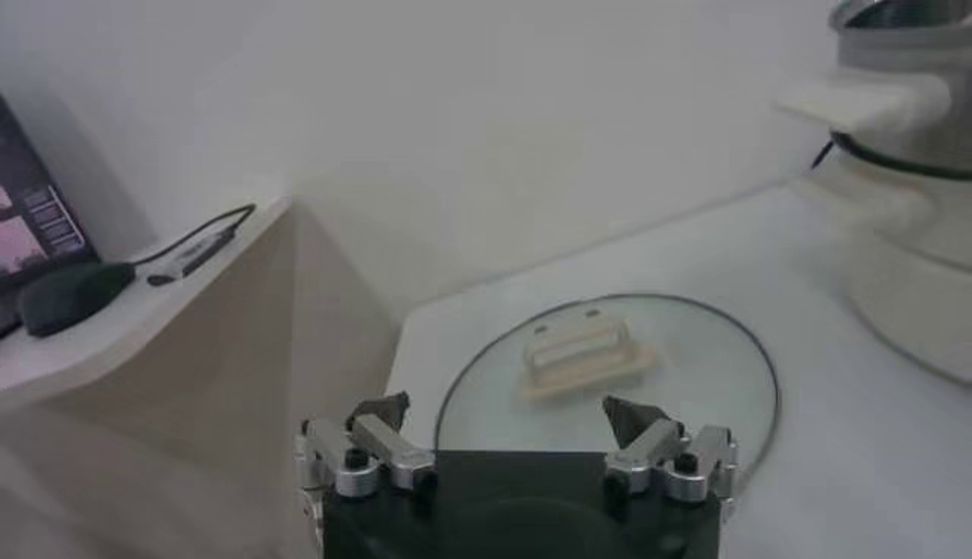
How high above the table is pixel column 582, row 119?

0.153 m

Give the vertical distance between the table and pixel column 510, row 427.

0.000 m

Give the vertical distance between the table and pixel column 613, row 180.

0.071 m

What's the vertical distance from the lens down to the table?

0.298 m

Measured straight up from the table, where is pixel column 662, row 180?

0.051 m

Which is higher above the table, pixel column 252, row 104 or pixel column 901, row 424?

pixel column 252, row 104

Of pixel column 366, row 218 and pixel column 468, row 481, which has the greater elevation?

pixel column 468, row 481

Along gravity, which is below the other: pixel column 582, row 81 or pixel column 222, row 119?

pixel column 582, row 81

